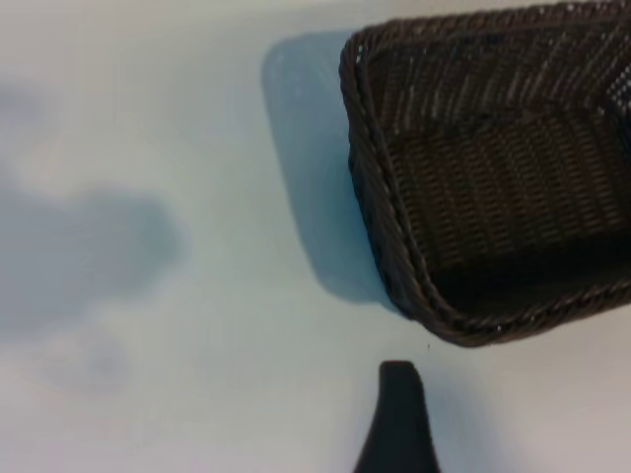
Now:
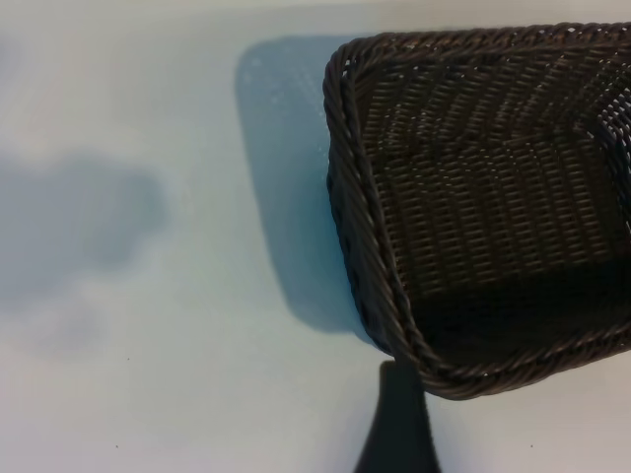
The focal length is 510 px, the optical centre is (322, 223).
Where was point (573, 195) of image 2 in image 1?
[586, 168]
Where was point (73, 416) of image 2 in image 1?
[128, 378]
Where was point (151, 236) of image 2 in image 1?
[190, 218]
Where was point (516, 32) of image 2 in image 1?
[517, 11]
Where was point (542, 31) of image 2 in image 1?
[542, 10]
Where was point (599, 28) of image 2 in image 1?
[598, 4]
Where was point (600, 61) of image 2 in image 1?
[602, 37]
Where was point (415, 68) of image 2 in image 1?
[424, 51]
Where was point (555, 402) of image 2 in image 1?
[577, 365]
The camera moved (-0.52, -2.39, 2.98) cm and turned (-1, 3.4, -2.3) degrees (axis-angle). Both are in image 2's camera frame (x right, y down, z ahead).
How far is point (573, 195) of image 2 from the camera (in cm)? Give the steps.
Match in image 1: (586, 168)
Lens distortion: small
Without the rotation = (586, 168) rotated by (1, -3.4, 2.3) degrees = (551, 170)
Shift in y = 170 - 195 = -25 px
Pixels from centre = 170 - 223 = -53 px
Depth = (focal length × move down - pixels from centre × move ahead) / shift = (510 × (-2.39) - (-53) × 2.98) / (-25) = (-1218.9 - (-157.94)) / (-25) = -1060.96 / (-25) = 42.4 cm
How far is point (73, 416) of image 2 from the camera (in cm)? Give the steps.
Match in image 1: (128, 378)
Lens distortion: small
Without the rotation = (128, 378) rotated by (1, -3.4, 2.3) degrees = (88, 363)
Shift in y = 363 - 416 = -53 px
Pixels from centre = 363 - 223 = 140 px
Depth = (focal length × move down - pixels from centre × move ahead) / shift = (510 × (-2.39) - 140 × 2.98) / (-53) = (-1218.9 - 417.2) / (-53) = -1636.1 / (-53) = 30.9 cm
